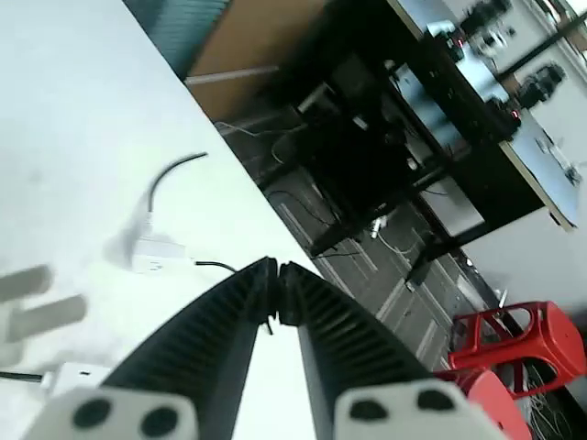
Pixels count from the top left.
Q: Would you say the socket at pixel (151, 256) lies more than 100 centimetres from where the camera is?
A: no
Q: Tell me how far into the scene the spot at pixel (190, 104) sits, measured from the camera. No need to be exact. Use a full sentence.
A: The depth at the spot at pixel (190, 104) is 62 centimetres.
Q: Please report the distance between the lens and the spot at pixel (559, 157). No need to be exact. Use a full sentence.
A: The range from the camera to the spot at pixel (559, 157) is 165 centimetres.
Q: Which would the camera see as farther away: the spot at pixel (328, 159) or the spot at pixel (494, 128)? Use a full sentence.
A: Checking the spot at pixel (328, 159) against the spot at pixel (494, 128), the farther from the camera turns out to be the spot at pixel (328, 159).
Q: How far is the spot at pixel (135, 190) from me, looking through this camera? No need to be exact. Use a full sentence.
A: The camera sees the spot at pixel (135, 190) at a depth of 49 centimetres.
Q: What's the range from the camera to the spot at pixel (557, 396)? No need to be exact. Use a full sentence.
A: In camera coordinates, the spot at pixel (557, 396) has a depth of 228 centimetres.
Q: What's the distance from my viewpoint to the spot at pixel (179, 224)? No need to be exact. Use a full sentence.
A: The spot at pixel (179, 224) is at a depth of 50 centimetres.
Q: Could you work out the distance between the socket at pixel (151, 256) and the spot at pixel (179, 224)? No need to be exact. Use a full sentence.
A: Measured in 3D, the distance from the socket at pixel (151, 256) to the spot at pixel (179, 224) is 6 centimetres.
